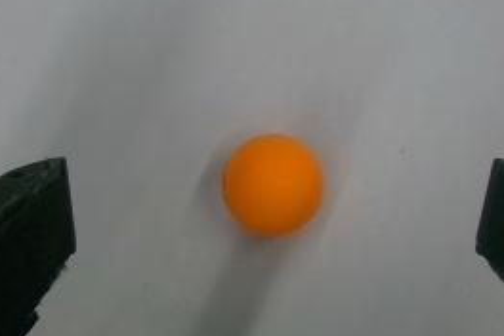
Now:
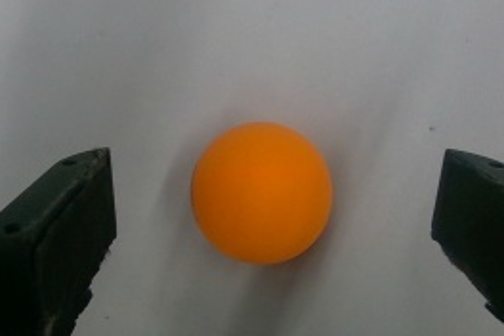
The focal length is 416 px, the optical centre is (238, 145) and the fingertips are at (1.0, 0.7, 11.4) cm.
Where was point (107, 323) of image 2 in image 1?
[145, 289]
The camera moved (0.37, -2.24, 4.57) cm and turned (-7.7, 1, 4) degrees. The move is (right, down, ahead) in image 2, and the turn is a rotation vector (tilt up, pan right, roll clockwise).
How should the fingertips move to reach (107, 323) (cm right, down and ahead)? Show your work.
In image 1: (145, 289)
Lens distortion: small
With the camera's turn undone = (145, 289) rotated by (7.7, -1, -4) degrees = (149, 235)
Shift in y = 235 - 323 = -88 px
Pixels from centre = 235 - 145 = 90 px
Depth = (focal length × move down - pixels from centre × move ahead) / shift = (416 × (-2.24) - 90 × 4.57) / (-88) = (-931.84 - 411.3) / (-88) = -1343.14 / (-88) = 15.3 cm
Right of the camera = (x - centre x) × depth / focal length = (107 - 238) × 15.3 / 416 = -4.8 cm
Down from the camera = (y - centre y) × depth / focal length = (323 - 145) × 15.3 / 416 = 6.5 cm
From the fingertips = (right, down, depth) - fingertips = (-4.8, 6.5, 15.3) - (1.0, 0.7, 11.4) = (-5.8, 5.8, 3.9) cm
If I closed now, would that point be between the fingertips? no
